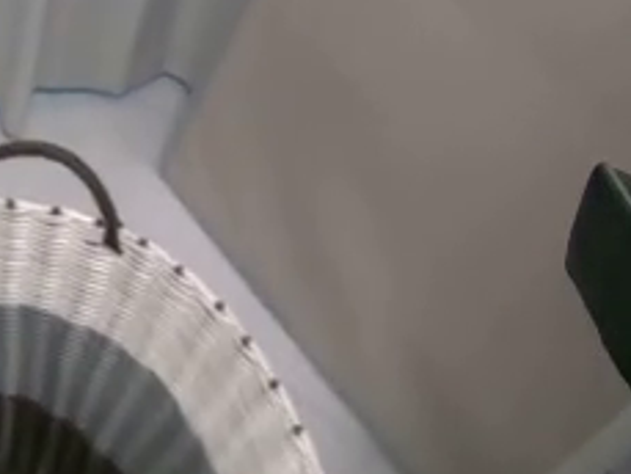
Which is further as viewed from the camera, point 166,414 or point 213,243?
point 213,243

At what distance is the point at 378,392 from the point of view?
1286 mm

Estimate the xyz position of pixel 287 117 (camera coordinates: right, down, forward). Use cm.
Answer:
(-4.7, -18.0, 133.7)

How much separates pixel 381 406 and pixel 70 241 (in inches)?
26.02

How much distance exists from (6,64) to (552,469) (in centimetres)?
100.7

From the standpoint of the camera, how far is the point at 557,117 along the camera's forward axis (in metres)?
1.046

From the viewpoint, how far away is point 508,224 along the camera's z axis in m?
1.113

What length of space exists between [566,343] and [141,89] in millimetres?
936

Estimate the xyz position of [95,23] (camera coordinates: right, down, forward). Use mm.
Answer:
(-380, -367, 1481)

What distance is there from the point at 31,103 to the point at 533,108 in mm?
871

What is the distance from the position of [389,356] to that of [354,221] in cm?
19.4

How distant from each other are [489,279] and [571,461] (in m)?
0.231

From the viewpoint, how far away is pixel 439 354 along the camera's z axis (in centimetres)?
120.9

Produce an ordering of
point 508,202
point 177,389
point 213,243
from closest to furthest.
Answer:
point 177,389
point 508,202
point 213,243

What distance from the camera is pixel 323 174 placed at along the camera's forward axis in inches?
51.38

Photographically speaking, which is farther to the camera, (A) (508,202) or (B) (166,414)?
(A) (508,202)

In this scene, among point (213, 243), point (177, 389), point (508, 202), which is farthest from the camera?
point (213, 243)

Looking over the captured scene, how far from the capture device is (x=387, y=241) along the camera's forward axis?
1242 mm

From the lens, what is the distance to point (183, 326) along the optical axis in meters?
0.765

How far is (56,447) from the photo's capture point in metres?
0.919

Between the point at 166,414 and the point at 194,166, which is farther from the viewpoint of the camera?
the point at 194,166

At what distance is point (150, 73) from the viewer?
5.432 ft

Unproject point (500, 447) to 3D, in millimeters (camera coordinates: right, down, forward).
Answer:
(225, 265, 1170)
